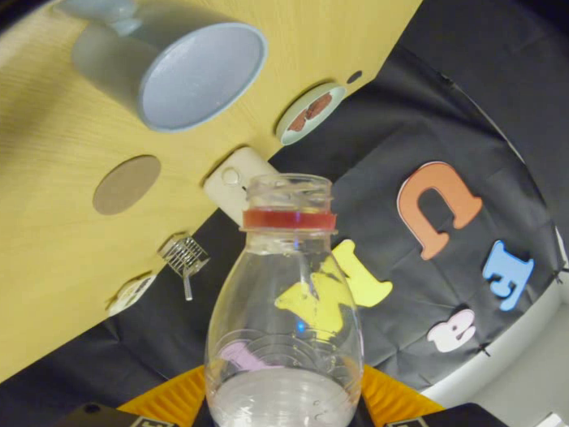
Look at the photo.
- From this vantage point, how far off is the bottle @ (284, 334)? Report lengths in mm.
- It's 74 millimetres away.
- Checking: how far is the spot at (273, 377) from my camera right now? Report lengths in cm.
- 6.9 centimetres from the camera.
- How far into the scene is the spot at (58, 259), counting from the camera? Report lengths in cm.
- 25.9 centimetres from the camera.
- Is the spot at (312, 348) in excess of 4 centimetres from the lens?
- Yes.
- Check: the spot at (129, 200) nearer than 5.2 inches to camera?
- No.
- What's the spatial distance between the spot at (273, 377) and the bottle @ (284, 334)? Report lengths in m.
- 0.017 metres or so.
